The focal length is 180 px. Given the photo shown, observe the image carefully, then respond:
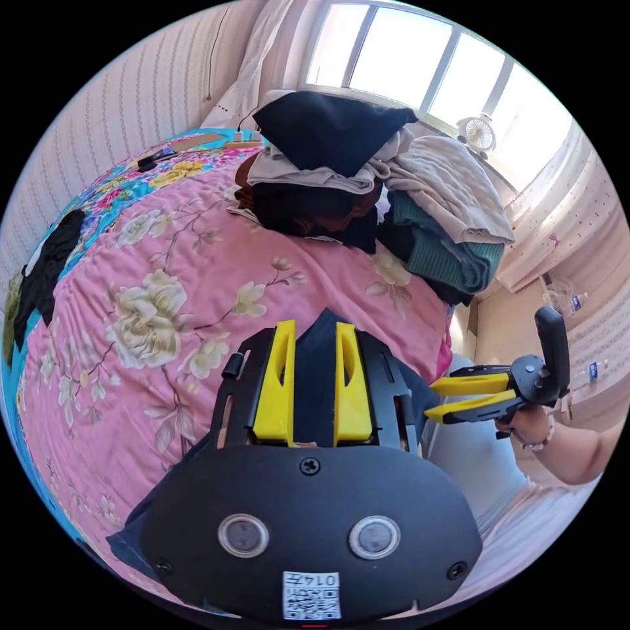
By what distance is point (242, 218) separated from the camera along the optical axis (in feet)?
1.135

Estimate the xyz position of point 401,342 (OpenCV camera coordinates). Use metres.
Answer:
(0.135, 0.035, 0.282)

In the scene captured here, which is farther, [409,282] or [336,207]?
[409,282]

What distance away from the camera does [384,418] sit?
2.55 inches

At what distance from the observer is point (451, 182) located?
0.257 metres

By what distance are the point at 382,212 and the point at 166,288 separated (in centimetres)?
49.4

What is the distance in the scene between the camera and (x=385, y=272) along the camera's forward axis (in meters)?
0.352

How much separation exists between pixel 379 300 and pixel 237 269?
0.249m

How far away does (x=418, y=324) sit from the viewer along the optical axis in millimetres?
315

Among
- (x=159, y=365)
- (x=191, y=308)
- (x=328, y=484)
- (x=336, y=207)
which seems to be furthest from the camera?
(x=336, y=207)

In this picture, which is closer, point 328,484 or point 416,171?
point 328,484

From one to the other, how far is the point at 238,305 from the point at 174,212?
34.8 cm

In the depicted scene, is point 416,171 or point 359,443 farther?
point 416,171

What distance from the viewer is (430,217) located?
0.280 meters

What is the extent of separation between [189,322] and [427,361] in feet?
1.275

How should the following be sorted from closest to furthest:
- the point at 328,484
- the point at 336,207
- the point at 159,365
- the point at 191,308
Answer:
the point at 328,484
the point at 159,365
the point at 191,308
the point at 336,207

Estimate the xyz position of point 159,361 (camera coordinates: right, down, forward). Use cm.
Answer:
(-22.6, 5.6, 20.1)

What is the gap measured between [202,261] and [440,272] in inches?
18.97

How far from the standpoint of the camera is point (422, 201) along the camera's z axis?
0.882 feet

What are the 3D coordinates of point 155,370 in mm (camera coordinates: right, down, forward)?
(-230, 69, 193)

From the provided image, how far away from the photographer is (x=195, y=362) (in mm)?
210

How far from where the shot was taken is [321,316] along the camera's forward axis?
25.4cm

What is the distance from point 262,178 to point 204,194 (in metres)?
0.231
